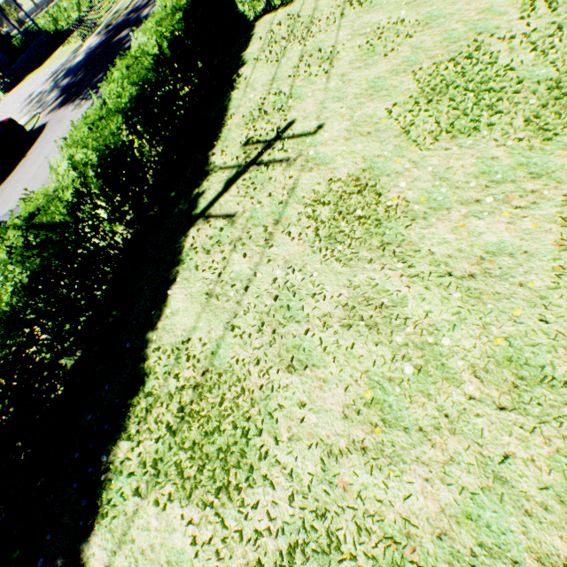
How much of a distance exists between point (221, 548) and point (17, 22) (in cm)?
12029

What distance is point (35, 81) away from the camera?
24.9 metres

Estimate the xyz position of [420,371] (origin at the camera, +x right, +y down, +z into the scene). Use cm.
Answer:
(164, 106, 340)

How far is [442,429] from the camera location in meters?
3.09

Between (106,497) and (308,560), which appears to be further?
(106,497)

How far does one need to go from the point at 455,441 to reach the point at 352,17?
10.6 meters

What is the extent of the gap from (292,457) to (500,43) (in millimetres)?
8067

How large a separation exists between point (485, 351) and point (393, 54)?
22.7 feet

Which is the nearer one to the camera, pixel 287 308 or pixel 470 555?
pixel 470 555

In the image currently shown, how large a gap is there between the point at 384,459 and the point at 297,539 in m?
1.30

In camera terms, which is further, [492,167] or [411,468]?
[492,167]

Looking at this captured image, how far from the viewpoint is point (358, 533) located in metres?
2.92

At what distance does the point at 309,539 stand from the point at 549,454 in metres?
2.54

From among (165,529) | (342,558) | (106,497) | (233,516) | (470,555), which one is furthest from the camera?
(106,497)

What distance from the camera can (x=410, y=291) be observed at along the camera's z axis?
391 centimetres

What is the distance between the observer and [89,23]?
2436 cm

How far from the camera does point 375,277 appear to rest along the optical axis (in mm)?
4203

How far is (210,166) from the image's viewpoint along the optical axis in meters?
7.40

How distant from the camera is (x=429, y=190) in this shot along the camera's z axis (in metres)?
4.54

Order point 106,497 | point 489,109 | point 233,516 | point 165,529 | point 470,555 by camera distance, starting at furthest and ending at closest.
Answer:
1. point 489,109
2. point 106,497
3. point 165,529
4. point 233,516
5. point 470,555

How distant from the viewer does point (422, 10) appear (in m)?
6.94

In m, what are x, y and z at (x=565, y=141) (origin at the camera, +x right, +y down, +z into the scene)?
(4.02, -2.03, 4.04)

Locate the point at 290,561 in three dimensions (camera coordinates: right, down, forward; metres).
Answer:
(0.07, 2.94, 3.00)
